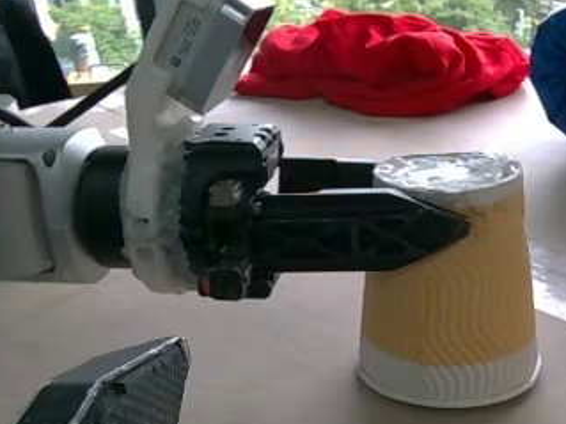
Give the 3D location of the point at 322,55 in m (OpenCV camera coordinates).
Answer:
(0.037, -0.142, 0.660)

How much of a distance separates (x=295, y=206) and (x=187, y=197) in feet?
0.121

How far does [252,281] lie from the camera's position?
0.828ft

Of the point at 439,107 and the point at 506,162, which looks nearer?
the point at 506,162

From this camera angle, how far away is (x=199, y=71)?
241 mm

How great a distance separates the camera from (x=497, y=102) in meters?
0.633

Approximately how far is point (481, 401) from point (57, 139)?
18.3cm

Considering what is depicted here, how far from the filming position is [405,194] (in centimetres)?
23.8

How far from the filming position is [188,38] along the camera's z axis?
0.239m

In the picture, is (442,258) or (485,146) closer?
(442,258)

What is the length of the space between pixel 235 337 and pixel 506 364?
123 mm

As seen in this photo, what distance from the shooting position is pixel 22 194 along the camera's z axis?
0.848ft

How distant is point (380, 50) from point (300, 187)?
358mm

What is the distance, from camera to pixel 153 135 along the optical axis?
24.1cm

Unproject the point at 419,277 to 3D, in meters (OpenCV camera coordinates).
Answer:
(0.048, 0.023, 0.245)

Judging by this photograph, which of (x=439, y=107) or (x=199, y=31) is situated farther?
(x=439, y=107)

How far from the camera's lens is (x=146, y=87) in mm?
242

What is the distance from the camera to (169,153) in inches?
9.63

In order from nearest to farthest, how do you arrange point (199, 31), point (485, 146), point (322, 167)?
1. point (199, 31)
2. point (322, 167)
3. point (485, 146)

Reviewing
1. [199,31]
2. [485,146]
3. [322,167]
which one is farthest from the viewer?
[485,146]

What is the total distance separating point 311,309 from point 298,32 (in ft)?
1.405

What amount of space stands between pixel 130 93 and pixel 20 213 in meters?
0.060

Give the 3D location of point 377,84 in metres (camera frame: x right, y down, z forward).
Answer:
(0.083, -0.111, 0.620)
